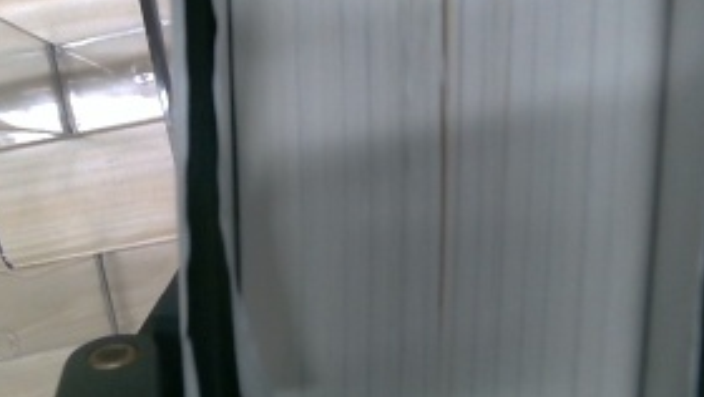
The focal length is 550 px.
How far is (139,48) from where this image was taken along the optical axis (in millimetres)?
243

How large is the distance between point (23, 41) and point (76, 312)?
0.414 feet

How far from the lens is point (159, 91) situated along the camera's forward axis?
0.245 metres

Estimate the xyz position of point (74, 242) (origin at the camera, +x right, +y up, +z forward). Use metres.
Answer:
(-0.130, -0.021, 0.246)

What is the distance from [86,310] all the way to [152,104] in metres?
0.102

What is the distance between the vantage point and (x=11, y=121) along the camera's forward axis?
0.789 ft

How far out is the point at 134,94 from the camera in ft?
0.802

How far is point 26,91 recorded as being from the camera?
0.789 feet

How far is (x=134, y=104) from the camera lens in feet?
0.802

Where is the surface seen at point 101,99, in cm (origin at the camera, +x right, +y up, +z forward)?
(-11.4, 4.5, 24.3)

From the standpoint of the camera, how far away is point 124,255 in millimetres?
248

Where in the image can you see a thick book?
[441, 177]

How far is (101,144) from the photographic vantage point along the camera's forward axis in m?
0.244

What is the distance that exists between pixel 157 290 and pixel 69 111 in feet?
0.298
